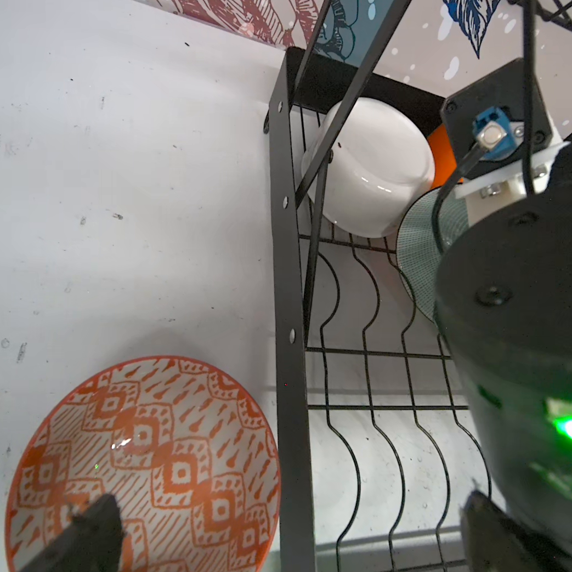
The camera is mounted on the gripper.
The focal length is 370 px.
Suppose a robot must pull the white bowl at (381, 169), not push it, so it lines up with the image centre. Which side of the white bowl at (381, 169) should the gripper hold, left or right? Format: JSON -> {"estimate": "left"}
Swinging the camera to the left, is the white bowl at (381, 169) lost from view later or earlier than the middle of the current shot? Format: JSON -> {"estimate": "earlier"}
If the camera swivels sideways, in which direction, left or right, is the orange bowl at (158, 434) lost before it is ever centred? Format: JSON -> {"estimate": "right"}
